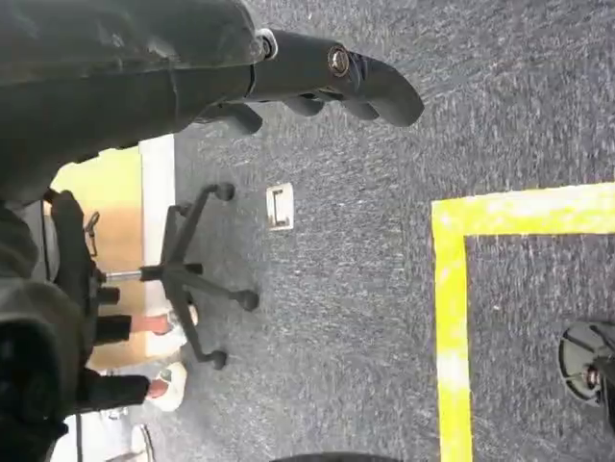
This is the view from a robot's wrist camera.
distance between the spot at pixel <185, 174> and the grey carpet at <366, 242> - 909 millimeters
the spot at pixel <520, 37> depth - 614 millimeters
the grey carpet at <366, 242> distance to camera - 857 millimeters
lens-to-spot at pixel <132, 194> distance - 1688 millimeters
